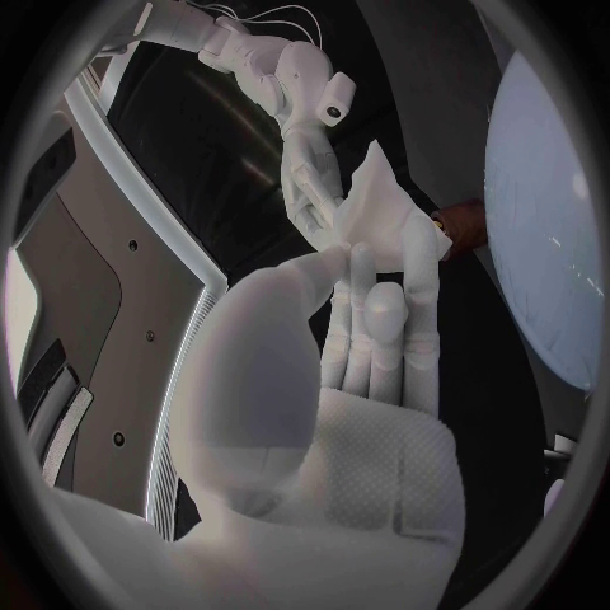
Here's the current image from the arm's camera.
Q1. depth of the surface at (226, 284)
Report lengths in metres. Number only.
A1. 1.608

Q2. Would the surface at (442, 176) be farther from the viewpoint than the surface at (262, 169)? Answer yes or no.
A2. No.

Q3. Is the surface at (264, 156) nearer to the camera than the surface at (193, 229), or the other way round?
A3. surface at (264, 156)

